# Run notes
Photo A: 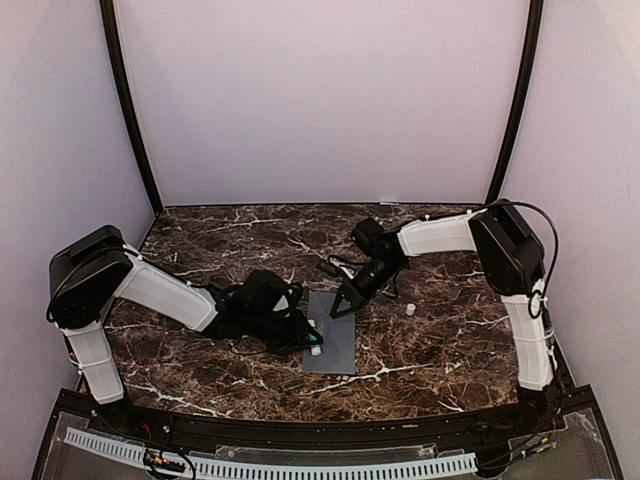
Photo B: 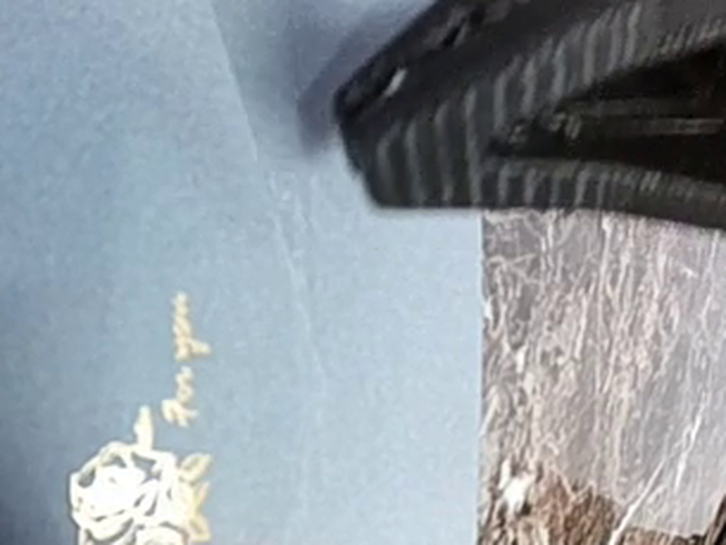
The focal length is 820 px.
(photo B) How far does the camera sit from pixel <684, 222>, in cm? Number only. 11.2
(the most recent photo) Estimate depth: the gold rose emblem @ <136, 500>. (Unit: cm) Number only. 8.6
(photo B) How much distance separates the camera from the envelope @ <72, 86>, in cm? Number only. 7.7
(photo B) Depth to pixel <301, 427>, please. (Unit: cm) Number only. 10.9
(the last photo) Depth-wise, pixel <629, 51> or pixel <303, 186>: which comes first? pixel <629, 51>
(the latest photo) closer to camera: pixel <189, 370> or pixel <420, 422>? pixel <189, 370>
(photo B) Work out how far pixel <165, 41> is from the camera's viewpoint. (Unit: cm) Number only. 8.6
